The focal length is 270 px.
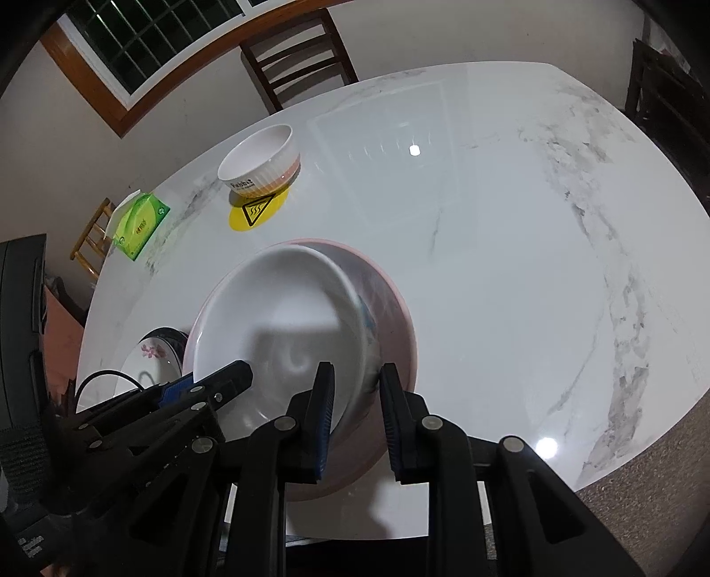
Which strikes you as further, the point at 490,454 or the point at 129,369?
the point at 129,369

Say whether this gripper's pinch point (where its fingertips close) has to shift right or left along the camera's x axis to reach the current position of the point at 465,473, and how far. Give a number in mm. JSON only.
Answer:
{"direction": "right", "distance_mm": 27}

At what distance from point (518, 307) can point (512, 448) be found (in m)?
0.15

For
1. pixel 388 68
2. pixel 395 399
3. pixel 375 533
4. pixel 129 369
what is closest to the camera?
pixel 395 399

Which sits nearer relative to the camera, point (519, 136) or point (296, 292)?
point (296, 292)

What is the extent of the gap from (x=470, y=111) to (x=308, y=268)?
362 millimetres

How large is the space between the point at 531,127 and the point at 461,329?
1.027 feet

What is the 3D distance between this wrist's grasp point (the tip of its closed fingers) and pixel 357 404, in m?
0.03

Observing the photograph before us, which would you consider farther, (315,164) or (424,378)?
(315,164)

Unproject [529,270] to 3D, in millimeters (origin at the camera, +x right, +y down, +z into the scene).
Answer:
(146, -26, 193)

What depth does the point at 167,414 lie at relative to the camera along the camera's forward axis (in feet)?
0.28

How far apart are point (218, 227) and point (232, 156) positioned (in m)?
0.11

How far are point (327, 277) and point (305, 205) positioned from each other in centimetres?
19.8

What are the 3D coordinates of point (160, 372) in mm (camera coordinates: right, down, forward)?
(-226, 83, 254)

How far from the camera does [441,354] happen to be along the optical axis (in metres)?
0.19

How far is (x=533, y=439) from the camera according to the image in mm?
143

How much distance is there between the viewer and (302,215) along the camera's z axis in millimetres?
298

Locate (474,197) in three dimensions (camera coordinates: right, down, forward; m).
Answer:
(0.119, -0.103, 0.238)

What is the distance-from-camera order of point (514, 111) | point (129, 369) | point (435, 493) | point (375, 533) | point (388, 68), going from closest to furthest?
point (435, 493), point (375, 533), point (129, 369), point (514, 111), point (388, 68)

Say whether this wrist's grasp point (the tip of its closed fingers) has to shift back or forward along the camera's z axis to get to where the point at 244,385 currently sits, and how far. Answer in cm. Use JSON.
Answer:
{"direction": "forward", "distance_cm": 2.0}

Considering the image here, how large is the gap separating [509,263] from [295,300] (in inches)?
6.80

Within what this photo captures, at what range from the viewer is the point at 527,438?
5.70 inches

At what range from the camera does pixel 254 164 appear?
0.35 meters

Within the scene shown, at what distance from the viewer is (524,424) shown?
0.15 meters

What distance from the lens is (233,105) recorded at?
839 millimetres

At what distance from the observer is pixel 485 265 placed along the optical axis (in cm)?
20.7

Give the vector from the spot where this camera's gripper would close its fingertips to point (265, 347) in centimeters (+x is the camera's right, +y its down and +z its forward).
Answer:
(-5.9, -0.6, 4.2)
